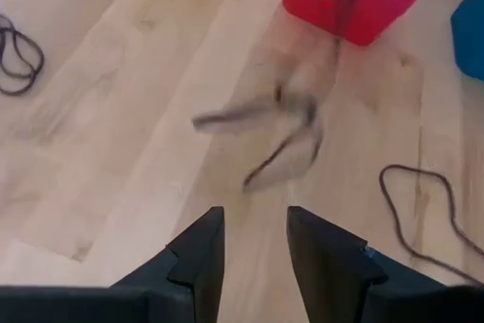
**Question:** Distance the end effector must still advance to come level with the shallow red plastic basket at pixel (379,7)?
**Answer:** About 24.4 cm

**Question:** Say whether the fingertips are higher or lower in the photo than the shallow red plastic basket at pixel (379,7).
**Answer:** Lower

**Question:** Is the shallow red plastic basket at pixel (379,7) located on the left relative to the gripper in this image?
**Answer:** No

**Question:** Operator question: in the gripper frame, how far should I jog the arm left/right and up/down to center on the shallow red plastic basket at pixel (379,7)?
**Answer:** Right 13.7 cm and up 10.1 cm

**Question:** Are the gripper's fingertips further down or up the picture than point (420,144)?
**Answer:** Down

